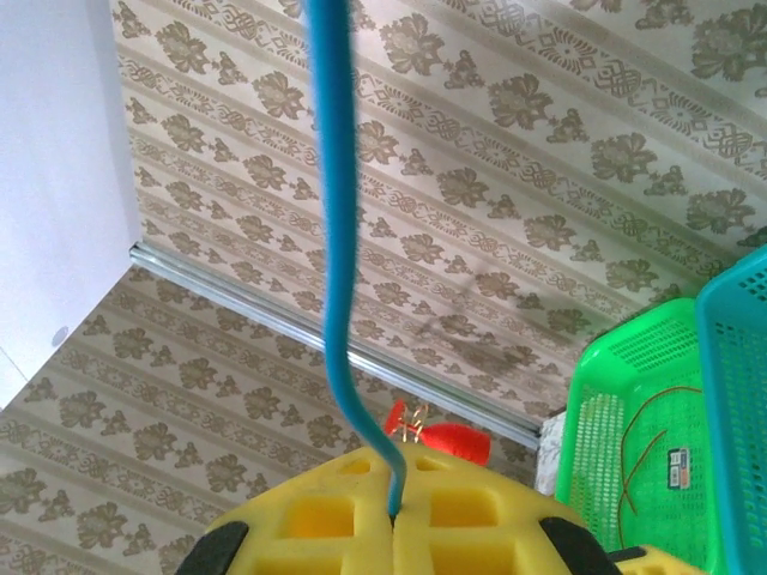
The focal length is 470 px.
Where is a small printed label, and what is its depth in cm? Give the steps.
Position in the image: (677, 455)
Edges: (678, 448), (678, 489)
Apparent size = 489 - 448 = 41 px
Real size ≈ 5.2 cm
Distance from the camera = focal length * real size / apparent size = 470 * 5.2 / 41 = 59.6 cm
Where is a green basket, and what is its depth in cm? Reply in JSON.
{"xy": [648, 356], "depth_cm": 72.5}
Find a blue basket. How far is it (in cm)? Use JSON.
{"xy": [731, 304], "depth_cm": 55.9}
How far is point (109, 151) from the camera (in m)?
2.171
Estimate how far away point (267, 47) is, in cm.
56.2
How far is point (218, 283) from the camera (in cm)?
97.5
